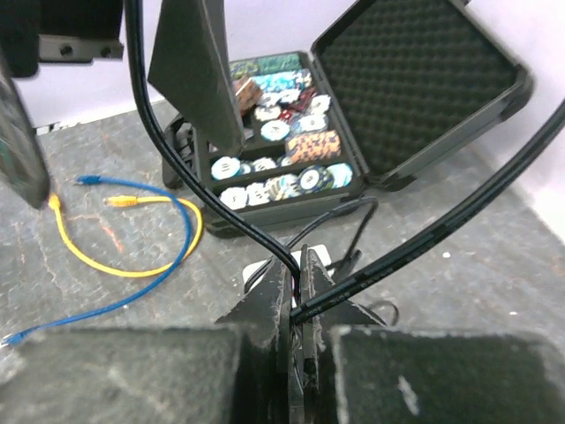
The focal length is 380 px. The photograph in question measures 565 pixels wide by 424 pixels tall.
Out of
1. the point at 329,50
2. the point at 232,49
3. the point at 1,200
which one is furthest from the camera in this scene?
the point at 232,49

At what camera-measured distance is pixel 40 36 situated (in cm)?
17.5

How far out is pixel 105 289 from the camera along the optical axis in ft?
1.58

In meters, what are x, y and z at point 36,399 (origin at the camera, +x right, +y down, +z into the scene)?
(-0.020, 0.015, 0.031)

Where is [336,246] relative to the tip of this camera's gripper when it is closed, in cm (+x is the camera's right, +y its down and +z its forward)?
(6.5, 2.8, 34.4)

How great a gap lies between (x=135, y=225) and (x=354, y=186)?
0.992 ft

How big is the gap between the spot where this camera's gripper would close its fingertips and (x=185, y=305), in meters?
0.35

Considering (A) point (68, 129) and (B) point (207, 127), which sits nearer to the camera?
(B) point (207, 127)

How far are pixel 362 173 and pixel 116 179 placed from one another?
362 mm

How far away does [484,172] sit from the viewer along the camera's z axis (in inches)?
21.64

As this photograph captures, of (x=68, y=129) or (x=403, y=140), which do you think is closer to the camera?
(x=403, y=140)

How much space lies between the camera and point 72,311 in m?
0.47

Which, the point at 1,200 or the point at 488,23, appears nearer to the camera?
the point at 488,23

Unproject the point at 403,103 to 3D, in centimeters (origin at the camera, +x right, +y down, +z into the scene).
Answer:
(16.5, -14.7, 50.9)

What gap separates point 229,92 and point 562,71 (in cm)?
45.8

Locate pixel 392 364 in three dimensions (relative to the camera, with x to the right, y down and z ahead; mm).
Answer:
(9, 13, 32)

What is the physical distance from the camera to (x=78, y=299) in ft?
1.56

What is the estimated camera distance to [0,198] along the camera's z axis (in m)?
0.58

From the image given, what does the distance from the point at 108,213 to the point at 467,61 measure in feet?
1.70

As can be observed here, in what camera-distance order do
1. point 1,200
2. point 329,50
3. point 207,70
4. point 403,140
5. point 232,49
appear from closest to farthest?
point 207,70 → point 403,140 → point 1,200 → point 329,50 → point 232,49

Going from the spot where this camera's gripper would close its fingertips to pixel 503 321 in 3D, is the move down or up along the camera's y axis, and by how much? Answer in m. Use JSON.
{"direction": "down", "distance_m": 0.107}

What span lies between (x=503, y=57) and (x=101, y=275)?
1.794 feet

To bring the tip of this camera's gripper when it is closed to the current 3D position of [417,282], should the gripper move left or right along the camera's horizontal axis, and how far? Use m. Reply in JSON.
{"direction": "right", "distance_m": 0.158}

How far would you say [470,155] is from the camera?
572 millimetres

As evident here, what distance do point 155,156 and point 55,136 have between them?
0.19m

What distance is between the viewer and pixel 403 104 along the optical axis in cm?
50.8

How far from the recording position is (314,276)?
109mm
